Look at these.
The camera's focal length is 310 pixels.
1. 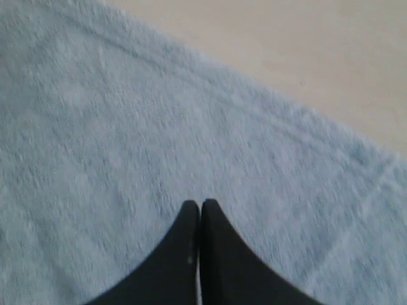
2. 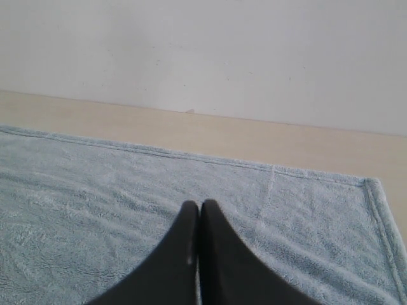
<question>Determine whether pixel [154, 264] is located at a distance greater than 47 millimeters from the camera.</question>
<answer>yes</answer>
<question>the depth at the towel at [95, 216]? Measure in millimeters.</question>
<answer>409</answer>
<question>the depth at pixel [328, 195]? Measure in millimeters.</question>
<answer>451</answer>
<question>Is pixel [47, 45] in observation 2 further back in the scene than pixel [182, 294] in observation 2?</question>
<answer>yes</answer>
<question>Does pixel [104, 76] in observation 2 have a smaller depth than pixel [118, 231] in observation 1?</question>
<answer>no</answer>
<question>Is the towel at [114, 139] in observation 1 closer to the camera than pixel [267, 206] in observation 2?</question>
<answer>yes</answer>
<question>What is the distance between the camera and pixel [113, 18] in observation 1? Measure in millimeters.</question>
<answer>214</answer>
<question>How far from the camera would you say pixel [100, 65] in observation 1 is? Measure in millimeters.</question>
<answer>209</answer>
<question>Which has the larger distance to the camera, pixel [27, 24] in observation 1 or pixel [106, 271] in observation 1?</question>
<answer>pixel [27, 24] in observation 1</answer>
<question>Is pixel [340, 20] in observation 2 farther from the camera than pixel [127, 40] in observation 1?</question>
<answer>yes</answer>
